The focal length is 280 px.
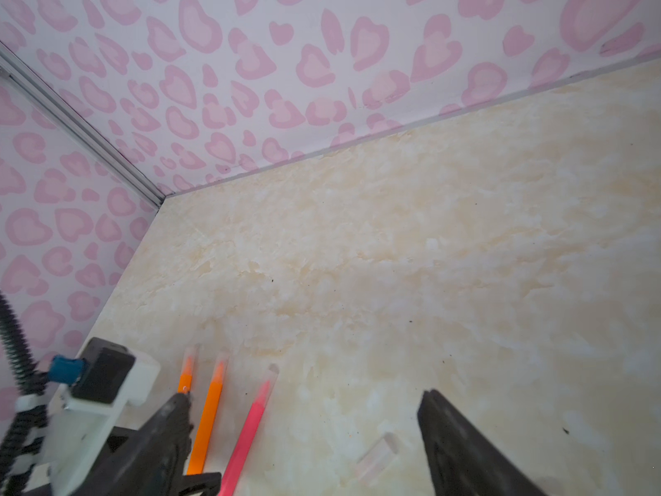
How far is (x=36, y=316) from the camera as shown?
504 millimetres

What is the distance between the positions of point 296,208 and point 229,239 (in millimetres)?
142

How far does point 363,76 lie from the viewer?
45.4 centimetres

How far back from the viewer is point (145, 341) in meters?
0.438

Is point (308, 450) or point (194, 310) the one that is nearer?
point (308, 450)

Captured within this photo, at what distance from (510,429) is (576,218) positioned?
0.202m

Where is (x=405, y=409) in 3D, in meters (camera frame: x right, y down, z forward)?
(0.067, 0.139, 0.262)

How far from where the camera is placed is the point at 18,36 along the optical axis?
453mm

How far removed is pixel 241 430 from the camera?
303 mm

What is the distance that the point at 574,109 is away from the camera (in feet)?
1.222

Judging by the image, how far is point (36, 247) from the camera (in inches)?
20.20

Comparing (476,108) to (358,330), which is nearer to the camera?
(358,330)

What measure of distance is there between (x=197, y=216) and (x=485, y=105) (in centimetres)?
56.4

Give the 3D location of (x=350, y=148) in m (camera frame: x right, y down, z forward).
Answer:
(0.033, -0.167, 0.504)

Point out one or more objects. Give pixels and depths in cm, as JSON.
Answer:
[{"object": "empty cap", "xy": [379, 456], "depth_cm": 25.0}]

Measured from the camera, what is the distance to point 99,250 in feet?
2.027

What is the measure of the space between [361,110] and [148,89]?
0.415m
